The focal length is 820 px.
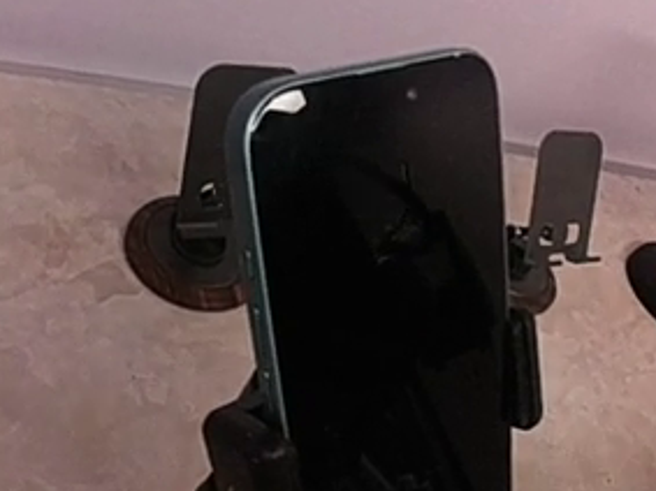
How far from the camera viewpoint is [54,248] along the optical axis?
481 millimetres

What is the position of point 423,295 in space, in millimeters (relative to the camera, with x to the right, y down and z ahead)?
(21, 11, 182)

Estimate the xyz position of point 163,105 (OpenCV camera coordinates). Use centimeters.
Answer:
(-12.7, -10.7, 61.6)

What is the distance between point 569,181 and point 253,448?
0.46m

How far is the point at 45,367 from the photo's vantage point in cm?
42.4

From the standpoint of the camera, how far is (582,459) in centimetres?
53.4

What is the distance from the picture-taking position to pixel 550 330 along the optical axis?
0.62 metres

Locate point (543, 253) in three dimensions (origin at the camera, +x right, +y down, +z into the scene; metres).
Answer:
(0.158, 0.007, 0.589)

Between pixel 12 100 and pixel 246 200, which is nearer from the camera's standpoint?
pixel 246 200

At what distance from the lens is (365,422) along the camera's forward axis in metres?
0.18

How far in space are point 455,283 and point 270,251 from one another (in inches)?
2.06

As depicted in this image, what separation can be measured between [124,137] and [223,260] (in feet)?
0.43

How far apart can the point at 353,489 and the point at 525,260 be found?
48.0 cm

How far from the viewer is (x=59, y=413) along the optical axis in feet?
1.34

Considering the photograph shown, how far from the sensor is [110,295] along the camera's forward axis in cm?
47.5

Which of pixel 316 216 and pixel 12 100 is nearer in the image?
pixel 316 216

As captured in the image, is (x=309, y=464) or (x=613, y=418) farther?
(x=613, y=418)

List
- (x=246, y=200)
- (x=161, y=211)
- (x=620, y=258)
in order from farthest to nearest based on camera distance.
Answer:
(x=620, y=258) → (x=161, y=211) → (x=246, y=200)

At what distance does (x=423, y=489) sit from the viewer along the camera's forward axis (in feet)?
0.64

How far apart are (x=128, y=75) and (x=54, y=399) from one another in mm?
324

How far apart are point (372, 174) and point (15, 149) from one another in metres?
0.42

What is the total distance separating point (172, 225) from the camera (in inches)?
20.47

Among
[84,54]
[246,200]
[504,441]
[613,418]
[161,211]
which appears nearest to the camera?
[246,200]
